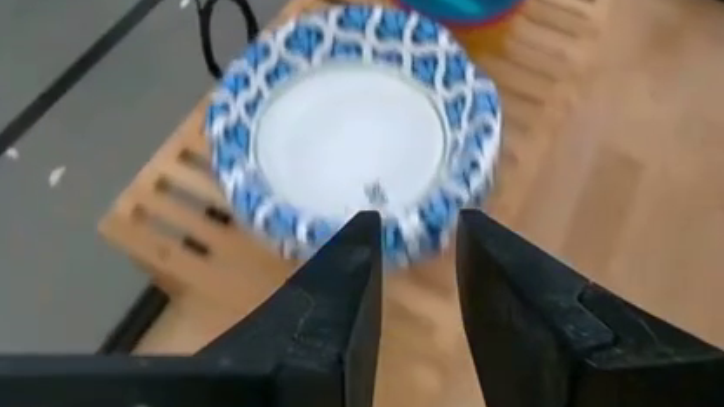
What forward distance along the approach axis separates the fingertips from the blue-patterned dish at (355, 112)? I need it in millimetres.
=> about 274 millimetres
Is the pointing axis of your fingers within 39 millimetres of the blue-patterned dish? (Y/N)
=> N
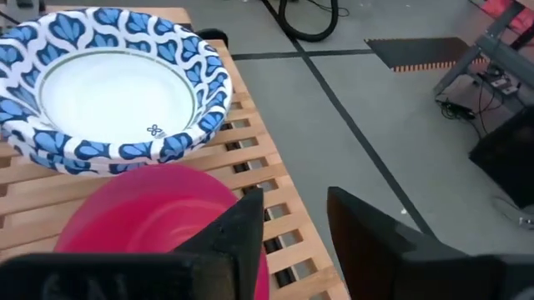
What forward distance along the approach axis separates the fingertips from the blue-patterned dish at (115, 84)? I need it in millimetres.
=> about 191 millimetres
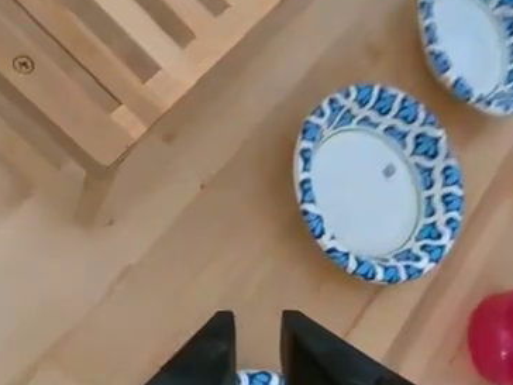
What forward distance along the approach axis separates the fingertips from the blue-patterned dish at (376, 182)? I need it in millimetres.
=> about 347 millimetres
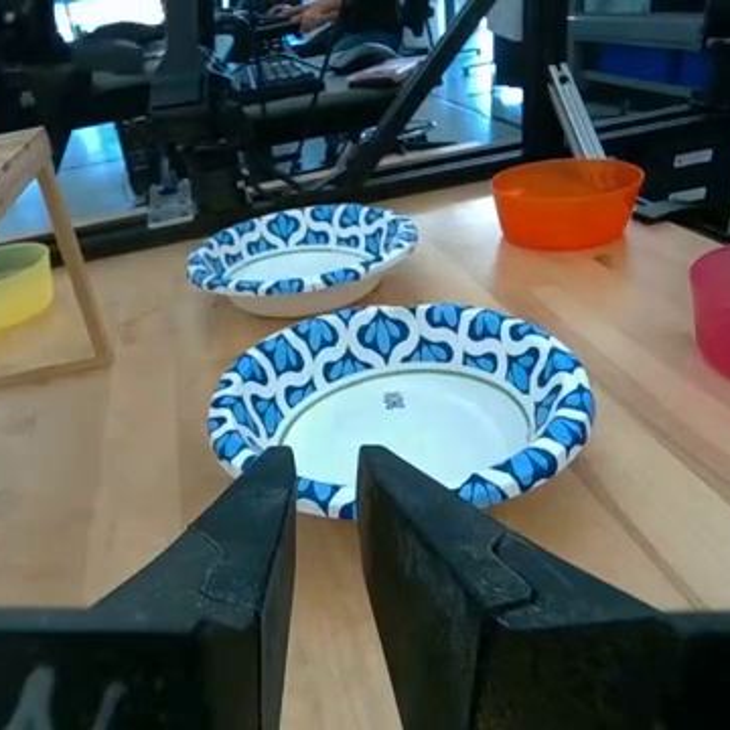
What forward distance along the approach axis separates the fingertips from the blue-patterned dish at (439, 382)? I need it in millimetres.
=> about 257 millimetres
